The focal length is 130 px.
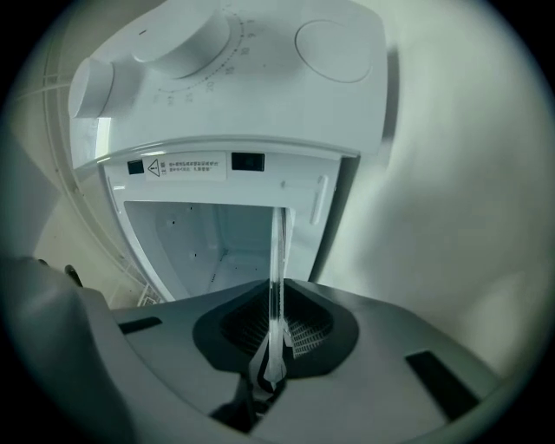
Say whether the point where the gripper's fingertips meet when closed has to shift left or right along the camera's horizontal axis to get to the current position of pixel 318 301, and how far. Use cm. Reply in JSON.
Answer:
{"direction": "right", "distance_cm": 3.0}

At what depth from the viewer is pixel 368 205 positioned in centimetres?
8.5

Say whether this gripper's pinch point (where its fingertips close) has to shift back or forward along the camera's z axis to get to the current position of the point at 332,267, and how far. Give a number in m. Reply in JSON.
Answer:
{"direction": "forward", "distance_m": 0.027}

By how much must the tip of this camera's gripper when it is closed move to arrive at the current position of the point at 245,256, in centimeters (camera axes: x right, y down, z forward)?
(-10.8, 7.7, 32.0)

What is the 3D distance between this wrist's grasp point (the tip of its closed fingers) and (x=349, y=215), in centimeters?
8.8

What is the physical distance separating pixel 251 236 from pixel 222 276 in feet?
0.493

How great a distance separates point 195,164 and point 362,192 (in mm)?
125

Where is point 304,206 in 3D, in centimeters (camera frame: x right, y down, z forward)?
(1.9, -0.9, 10.0)

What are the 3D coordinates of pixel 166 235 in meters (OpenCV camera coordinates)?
(-0.171, 0.026, 0.159)

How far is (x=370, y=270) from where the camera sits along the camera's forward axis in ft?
0.265

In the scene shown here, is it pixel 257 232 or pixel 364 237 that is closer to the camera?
pixel 364 237

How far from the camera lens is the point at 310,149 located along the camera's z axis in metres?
0.066

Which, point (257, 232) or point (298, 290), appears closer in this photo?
point (298, 290)

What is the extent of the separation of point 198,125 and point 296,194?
0.241 ft

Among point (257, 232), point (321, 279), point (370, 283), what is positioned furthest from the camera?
point (257, 232)

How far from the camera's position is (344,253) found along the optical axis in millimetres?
114

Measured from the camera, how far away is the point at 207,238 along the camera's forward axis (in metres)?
0.328

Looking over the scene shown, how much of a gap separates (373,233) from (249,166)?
9.8 cm

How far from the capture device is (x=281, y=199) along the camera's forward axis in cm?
9.6

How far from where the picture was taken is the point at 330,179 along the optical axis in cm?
9.0

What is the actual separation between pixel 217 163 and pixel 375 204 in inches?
4.43

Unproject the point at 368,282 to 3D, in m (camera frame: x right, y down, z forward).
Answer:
(0.067, 0.049, 0.082)

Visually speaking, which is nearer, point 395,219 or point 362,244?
point 395,219

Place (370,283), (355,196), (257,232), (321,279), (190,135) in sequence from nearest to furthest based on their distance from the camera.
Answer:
(190,135) → (370,283) → (355,196) → (321,279) → (257,232)

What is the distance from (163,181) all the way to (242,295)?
104 millimetres

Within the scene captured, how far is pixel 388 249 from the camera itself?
68 mm

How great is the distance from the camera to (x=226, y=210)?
13.68 inches
